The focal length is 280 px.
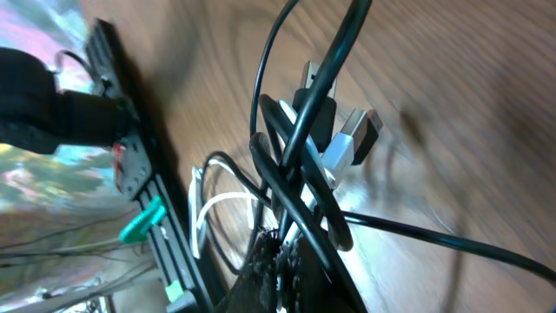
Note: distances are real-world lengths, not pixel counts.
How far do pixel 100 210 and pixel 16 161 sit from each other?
21.99 inches

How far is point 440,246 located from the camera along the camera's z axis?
0.167 meters

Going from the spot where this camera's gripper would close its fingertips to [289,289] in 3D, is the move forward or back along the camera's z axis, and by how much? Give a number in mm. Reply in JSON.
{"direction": "back", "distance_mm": 36}

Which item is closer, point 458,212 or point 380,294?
point 458,212

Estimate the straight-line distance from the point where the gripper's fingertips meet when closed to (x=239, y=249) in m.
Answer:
0.178

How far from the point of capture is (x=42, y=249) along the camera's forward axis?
1413mm

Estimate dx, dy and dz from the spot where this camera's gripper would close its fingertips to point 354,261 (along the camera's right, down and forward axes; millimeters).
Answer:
(56, 39, 102)

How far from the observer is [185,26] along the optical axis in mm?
328

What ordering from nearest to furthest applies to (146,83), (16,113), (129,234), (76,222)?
(16,113), (129,234), (146,83), (76,222)

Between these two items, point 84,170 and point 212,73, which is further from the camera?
point 84,170

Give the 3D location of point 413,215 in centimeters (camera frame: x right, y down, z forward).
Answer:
(8.7, 3.8, 17.6)

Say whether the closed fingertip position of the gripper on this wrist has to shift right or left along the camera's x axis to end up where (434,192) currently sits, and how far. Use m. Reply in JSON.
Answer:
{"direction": "right", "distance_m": 0.097}

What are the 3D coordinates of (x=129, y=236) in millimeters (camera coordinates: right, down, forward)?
(-163, 92, 315)

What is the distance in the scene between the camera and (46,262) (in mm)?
1445

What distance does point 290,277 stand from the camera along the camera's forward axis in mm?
64

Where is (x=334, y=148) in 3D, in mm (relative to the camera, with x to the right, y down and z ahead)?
(22, -3, 105)

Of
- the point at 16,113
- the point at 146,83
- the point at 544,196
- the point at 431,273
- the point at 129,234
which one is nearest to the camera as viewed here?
the point at 544,196

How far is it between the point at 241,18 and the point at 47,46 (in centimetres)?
80.4

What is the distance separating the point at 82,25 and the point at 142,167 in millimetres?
707

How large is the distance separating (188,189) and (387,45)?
23.8cm

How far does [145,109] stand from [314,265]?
13.99 inches

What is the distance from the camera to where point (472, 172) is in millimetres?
159

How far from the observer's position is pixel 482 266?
154 mm

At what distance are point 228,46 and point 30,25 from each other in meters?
0.766

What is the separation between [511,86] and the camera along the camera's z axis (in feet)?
0.494

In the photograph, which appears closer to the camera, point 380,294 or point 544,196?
point 544,196

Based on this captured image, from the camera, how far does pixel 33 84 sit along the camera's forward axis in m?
0.259
